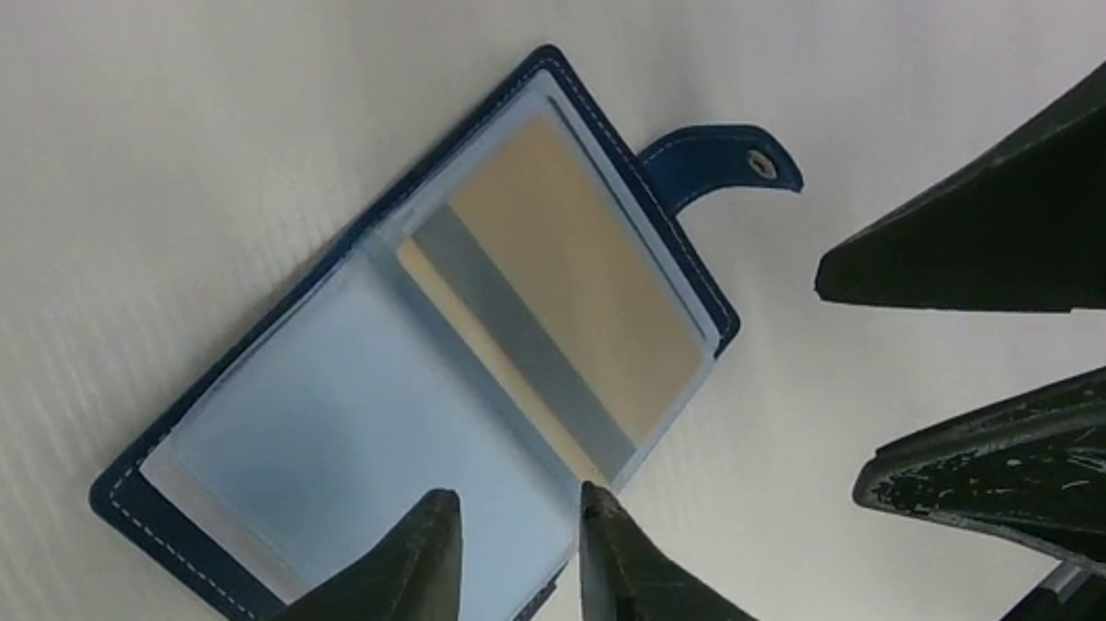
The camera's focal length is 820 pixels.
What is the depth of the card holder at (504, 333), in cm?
21.6
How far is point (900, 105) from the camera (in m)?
0.298
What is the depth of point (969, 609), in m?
0.345
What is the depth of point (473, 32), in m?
0.203
